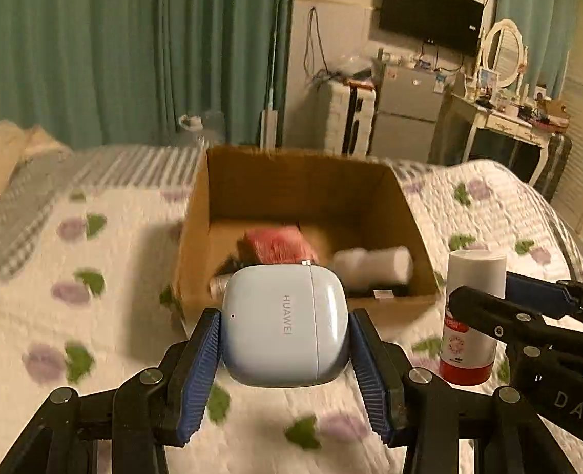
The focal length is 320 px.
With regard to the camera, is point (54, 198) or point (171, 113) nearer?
point (54, 198)

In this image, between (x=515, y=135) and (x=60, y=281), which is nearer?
(x=60, y=281)

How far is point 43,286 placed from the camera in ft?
0.878

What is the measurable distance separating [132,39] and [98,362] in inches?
75.03

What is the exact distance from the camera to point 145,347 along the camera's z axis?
0.265 metres

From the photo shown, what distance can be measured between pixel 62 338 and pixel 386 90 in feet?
5.905

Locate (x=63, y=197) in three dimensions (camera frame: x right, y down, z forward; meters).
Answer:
(-0.343, -0.060, 0.381)

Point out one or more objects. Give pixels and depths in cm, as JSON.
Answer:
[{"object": "quilted bed", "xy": [40, 295], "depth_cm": 25.6}, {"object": "cardboard box", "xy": [295, 182], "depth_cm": 37.4}]

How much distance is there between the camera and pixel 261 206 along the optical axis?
0.395 meters

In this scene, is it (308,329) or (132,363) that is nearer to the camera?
(308,329)

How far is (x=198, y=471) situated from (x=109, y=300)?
0.649 feet

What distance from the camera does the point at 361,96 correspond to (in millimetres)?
1588

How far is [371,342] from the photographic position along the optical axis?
0.093 metres

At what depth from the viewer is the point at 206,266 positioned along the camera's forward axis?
35.3 cm

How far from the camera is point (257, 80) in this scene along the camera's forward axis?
6.522 feet

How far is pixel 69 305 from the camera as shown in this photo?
0.265 metres

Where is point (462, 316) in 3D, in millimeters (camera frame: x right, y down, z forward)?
(87, 40, 139)

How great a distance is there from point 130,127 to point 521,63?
2.719 meters
